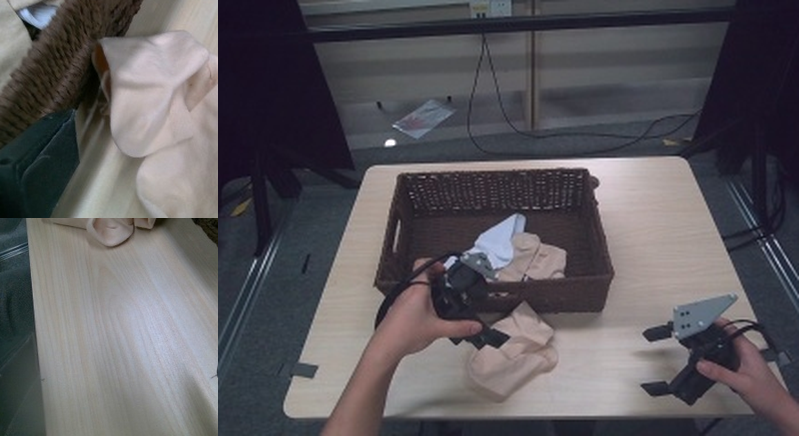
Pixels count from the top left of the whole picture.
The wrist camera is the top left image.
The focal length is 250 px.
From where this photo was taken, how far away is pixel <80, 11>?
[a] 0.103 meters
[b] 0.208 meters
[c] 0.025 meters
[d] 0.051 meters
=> a
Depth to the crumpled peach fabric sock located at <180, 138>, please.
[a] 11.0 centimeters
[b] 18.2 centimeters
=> b
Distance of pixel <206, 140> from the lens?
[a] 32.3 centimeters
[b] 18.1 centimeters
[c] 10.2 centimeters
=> b
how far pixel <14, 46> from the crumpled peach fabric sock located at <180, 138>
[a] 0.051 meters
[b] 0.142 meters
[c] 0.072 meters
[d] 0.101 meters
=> b
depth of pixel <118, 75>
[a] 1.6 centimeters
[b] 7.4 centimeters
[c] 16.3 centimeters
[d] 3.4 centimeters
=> c
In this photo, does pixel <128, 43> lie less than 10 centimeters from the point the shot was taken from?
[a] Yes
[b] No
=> b
